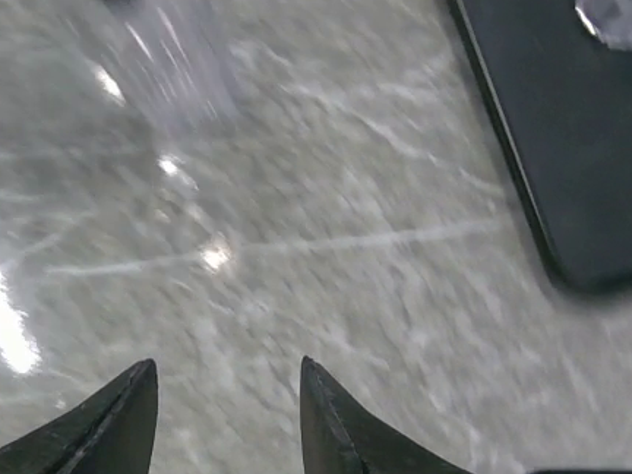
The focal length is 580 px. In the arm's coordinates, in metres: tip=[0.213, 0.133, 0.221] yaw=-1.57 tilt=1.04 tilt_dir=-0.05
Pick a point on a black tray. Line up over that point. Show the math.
Black tray: at (594, 122)
Where the gripper would land: (214, 389)
Gap right in the image ≈ 0.272 m
Gap up in the image ≈ 0.189 m
Image right, in the arm's axes = (cos(yaw), sin(yaw)) = (cos(-1.57), sin(-1.57)) = (0.001, -1.000)
Image up, in the arm's axes = (-sin(yaw), cos(yaw)) = (1.000, 0.001)
Move = gap right × image right + gap up × image up = 0.272 × (0.001, -1.000) + 0.189 × (1.000, 0.001) = (0.189, -0.272) m
Target = tip + move = (0.213, 0.133) + (0.189, -0.272) = (0.402, -0.139) m
Distance to move = √(0.189² + (-0.272)²) = 0.331 m
Lined up to begin with (within 0.02 m)? 0.331 ≥ 0.02, so no
